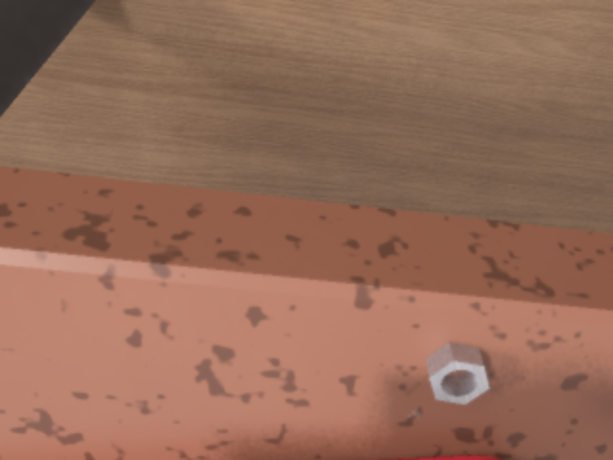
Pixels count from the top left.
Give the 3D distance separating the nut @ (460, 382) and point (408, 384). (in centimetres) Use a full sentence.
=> The nut @ (460, 382) and point (408, 384) sit about 1.0 centimeters from each other.
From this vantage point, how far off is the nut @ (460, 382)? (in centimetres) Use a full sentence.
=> From the lens, the nut @ (460, 382) is about 13.7 centimeters away.
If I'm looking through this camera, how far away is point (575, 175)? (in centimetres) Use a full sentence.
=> Point (575, 175) has a depth from the camera of 115.1 centimeters.
